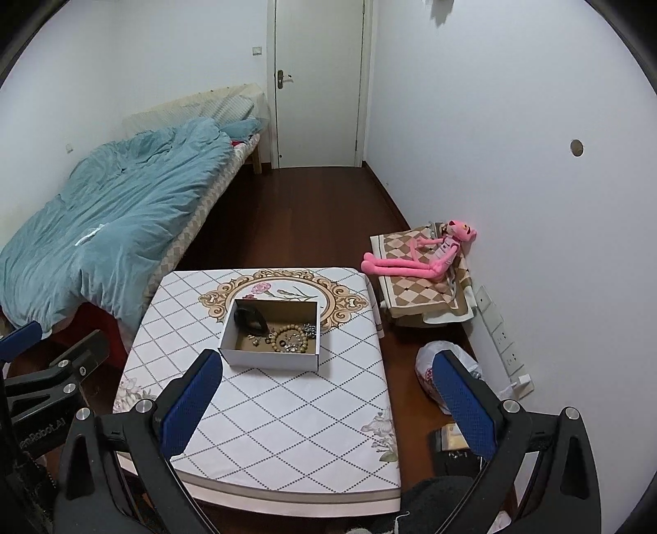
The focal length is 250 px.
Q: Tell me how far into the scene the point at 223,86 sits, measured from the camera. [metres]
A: 1.676 metres
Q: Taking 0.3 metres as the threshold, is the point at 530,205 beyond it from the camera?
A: yep
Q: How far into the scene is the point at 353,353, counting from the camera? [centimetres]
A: 49.3 centimetres
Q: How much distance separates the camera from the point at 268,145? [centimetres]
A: 221.5 centimetres
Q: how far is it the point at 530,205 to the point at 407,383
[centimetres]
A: 75.8 centimetres
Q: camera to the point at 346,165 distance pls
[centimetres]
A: 246.4 centimetres
